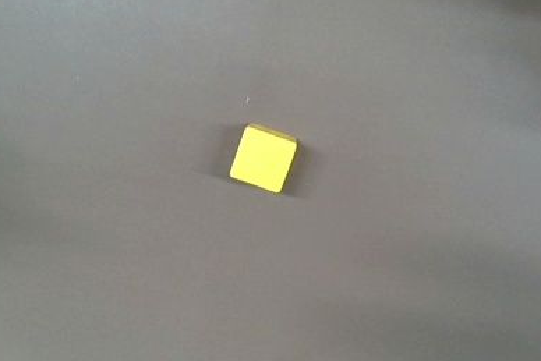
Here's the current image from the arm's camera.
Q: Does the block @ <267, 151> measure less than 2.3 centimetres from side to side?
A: No
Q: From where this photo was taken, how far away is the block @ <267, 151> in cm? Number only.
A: 48.9
